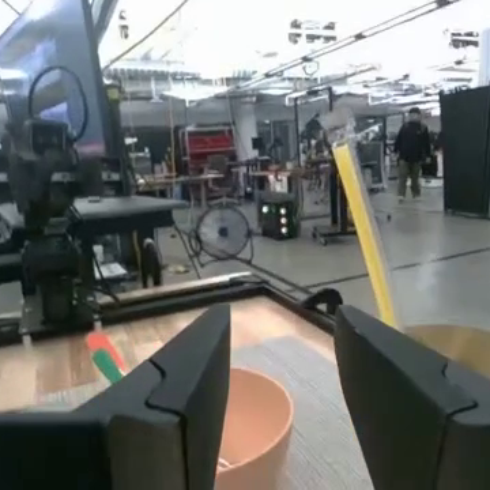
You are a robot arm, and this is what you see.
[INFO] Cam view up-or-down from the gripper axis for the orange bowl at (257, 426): down
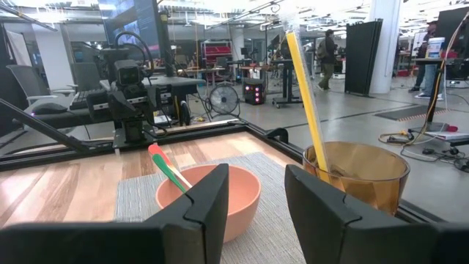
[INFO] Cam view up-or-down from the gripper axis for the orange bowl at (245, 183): down
